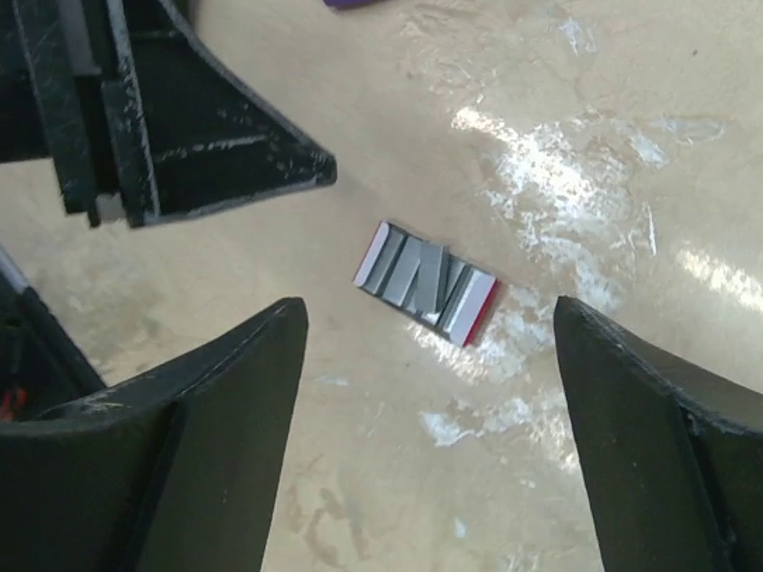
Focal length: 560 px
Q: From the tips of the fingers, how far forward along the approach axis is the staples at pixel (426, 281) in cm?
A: Around 8.5 centimeters forward.
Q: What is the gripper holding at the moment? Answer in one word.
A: Nothing
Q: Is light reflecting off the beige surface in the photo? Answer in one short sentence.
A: Yes, bright patches of light are reflecting off it.
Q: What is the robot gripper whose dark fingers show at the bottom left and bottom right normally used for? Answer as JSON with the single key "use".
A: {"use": "grasping and moving objects"}
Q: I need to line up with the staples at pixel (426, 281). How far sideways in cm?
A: Roughly 0.3 centimeters to the left for the staples at pixel (426, 281).
